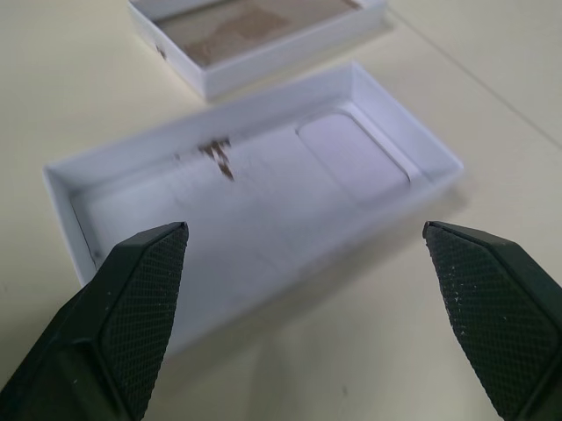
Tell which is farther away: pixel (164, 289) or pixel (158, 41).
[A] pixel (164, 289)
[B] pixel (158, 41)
B
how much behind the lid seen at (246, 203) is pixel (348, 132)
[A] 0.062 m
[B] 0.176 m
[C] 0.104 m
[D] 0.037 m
D
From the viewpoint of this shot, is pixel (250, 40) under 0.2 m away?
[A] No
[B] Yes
A
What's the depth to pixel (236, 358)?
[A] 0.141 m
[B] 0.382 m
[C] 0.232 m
A
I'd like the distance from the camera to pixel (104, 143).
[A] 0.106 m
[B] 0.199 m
B
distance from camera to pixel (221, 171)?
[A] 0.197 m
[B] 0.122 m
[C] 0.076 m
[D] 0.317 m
A
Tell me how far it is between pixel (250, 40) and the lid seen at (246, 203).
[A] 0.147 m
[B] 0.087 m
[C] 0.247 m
A
